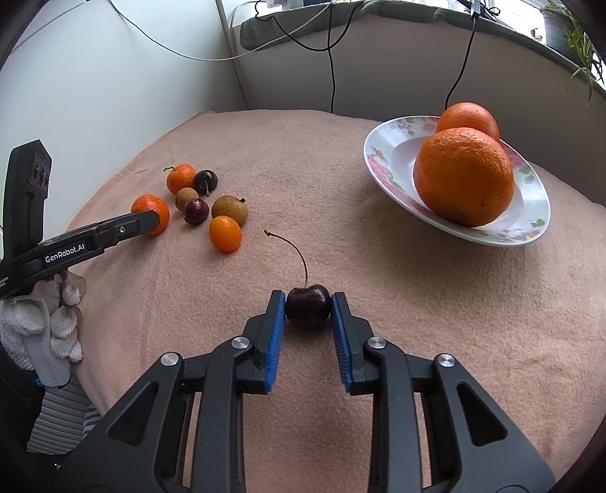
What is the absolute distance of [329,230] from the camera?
0.563 feet

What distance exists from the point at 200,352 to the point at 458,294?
6.55 inches

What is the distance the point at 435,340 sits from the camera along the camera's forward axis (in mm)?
106

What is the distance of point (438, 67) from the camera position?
0.869 feet

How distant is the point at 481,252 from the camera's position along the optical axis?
135 millimetres

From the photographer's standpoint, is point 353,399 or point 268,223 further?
point 268,223

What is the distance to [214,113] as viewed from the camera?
0.416 m

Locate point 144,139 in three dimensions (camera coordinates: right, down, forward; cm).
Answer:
(-32.1, -19.9, 35.2)

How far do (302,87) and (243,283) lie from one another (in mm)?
456

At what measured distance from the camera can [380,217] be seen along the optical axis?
0.172 meters

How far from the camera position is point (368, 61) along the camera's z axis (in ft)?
1.053

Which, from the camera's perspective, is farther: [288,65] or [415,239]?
[288,65]

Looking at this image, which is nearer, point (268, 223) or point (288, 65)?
point (268, 223)

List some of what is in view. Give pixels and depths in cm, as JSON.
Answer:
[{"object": "dark cherry", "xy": [308, 306], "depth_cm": 11.3}, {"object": "flowered plate", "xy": [383, 151], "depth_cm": 18.9}]

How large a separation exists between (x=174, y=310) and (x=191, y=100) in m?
0.477

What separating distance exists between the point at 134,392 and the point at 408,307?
0.138 meters

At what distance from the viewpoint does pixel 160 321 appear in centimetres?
13.9

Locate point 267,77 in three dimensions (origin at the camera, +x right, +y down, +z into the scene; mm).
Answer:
(-90, -383, 449)
